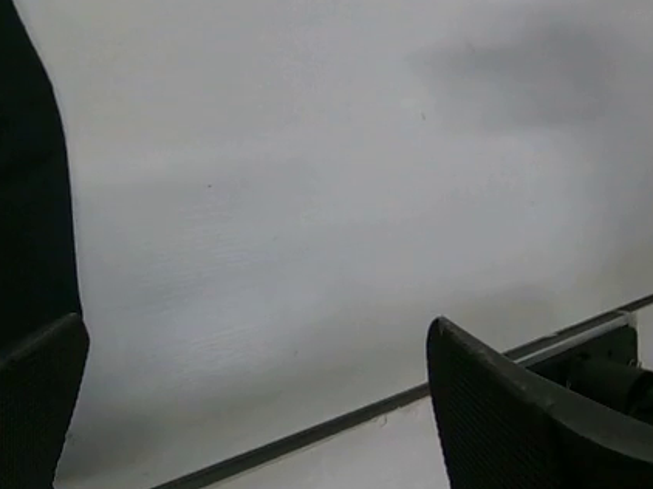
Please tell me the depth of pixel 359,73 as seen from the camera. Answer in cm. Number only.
40.3
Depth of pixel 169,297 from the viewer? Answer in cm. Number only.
33.3
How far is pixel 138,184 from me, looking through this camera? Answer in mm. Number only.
319
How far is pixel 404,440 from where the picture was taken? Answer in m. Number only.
0.442
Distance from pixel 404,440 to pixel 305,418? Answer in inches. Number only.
3.5
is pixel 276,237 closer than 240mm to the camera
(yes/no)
No
